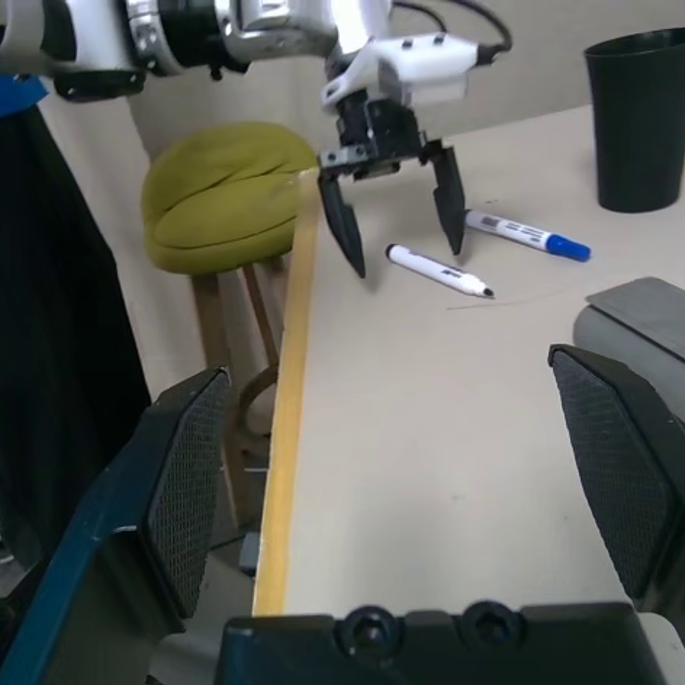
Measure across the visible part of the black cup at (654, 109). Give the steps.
Real size ≈ 13.4 cm
Edge pixels: (647, 32), (663, 207)
Apparent size = √((663 - 647)² + (207 - 32)²) = 176 px
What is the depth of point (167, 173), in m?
1.059
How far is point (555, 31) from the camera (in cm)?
106.5
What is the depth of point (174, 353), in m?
1.475
